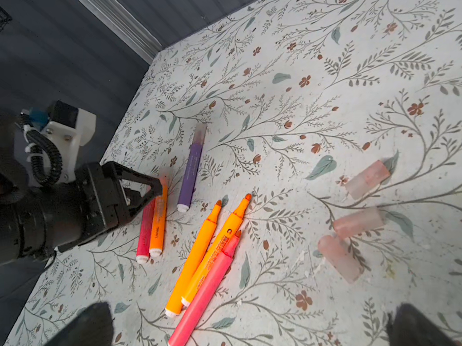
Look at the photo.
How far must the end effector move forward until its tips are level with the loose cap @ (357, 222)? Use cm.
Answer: 12.3 cm.
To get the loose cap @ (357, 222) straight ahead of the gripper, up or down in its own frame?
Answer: Down.
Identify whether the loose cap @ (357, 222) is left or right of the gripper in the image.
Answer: Right.
